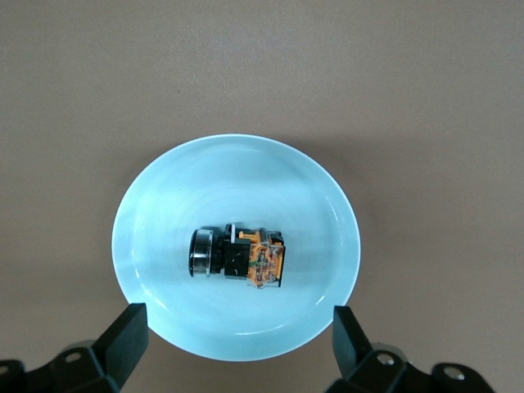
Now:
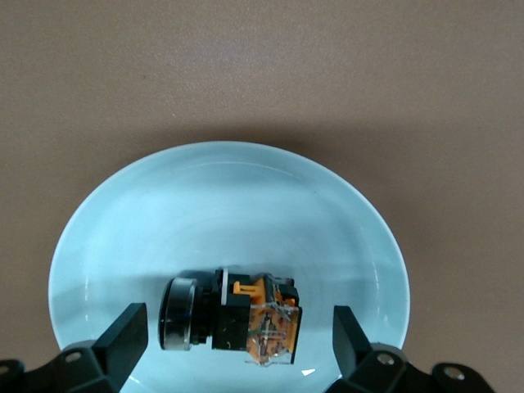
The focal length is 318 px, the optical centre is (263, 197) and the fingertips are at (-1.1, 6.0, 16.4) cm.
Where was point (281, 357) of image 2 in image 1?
[271, 282]
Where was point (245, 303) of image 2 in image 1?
[246, 242]
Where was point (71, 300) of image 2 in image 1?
[125, 246]
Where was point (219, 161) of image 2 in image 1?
[229, 148]
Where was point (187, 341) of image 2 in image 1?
[208, 270]
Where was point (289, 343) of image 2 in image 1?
[277, 272]
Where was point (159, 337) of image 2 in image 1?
[189, 268]
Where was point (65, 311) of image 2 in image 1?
[122, 252]
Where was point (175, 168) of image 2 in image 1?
[198, 153]
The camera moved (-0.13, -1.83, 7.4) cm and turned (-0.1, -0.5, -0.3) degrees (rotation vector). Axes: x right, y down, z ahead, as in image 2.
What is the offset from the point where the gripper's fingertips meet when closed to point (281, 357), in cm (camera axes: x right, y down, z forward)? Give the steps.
Match in image 1: (271, 282)
Lens distortion: small
Without the rotation = (271, 282) rotated by (0.1, 0.5, 0.3) degrees = (273, 281)
Shift in y = 281 - 357 = -76 px
Pixels from centre = 281 - 197 = 84 px
Depth = (focal length × move down - pixels from centre × move ahead) / shift = (318 × (-1.83) - 84 × 7.4) / (-76) = (-581.94 - 621.6) / (-76) = -1203.54 / (-76) = 15.8 cm
Right of the camera = (x - centre x) × depth / focal length = (281 - 263) × 15.8 / 318 = 0.9 cm
Down from the camera = (y - centre y) × depth / focal length = (357 - 197) × 15.8 / 318 = 7.9 cm
Offset = (right, down, depth) - fingertips = (0.9, 7.9, 15.8) - (-1.1, 6.0, 16.4) = (2.0, 1.9, -0.6) cm
Is that point where the fingertips would close? no
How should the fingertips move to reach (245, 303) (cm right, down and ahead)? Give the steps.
Match in image 1: (246, 242)
Lens distortion: small
Without the rotation = (246, 242) rotated by (0.1, 0.5, 0.3) degrees = (249, 241)
Shift in y = 241 - 303 = -62 px
Pixels from centre = 241 - 197 = 44 px
Depth = (focal length × move down - pixels from centre × move ahead) / shift = (318 × (-1.83) - 44 × 7.4) / (-62) = (-581.94 - 325.6) / (-62) = -907.54 / (-62) = 14.6 cm
Right of the camera = (x - centre x) × depth / focal length = (245 - 263) × 14.6 / 318 = -0.8 cm
Down from the camera = (y - centre y) × depth / focal length = (303 - 197) × 14.6 / 318 = 4.9 cm
Offset = (right, down, depth) - fingertips = (-0.8, 4.9, 14.6) - (-1.1, 6.0, 16.4) = (0.3, -1.1, -1.8) cm
Is that point where the fingertips would close? maybe
